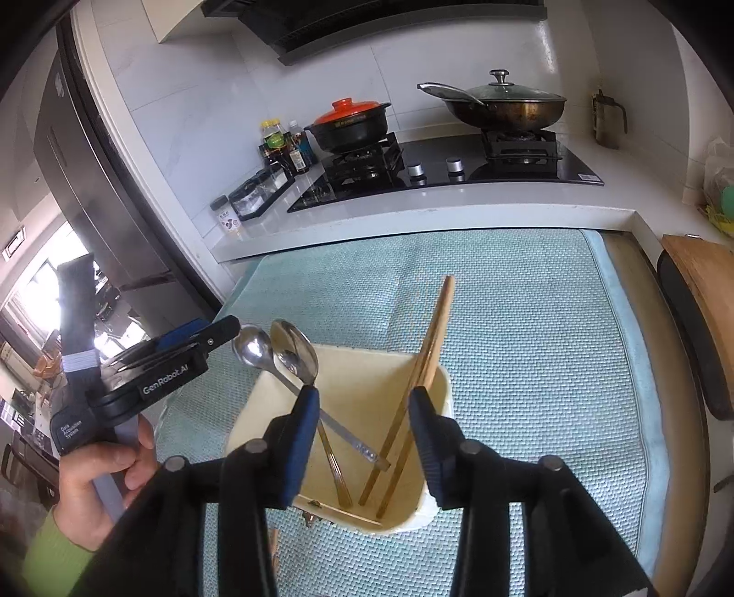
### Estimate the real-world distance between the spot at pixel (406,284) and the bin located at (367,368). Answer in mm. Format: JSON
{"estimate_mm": 245}

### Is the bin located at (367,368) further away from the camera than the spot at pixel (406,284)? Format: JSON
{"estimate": false}

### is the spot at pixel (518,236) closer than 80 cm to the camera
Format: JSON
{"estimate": true}

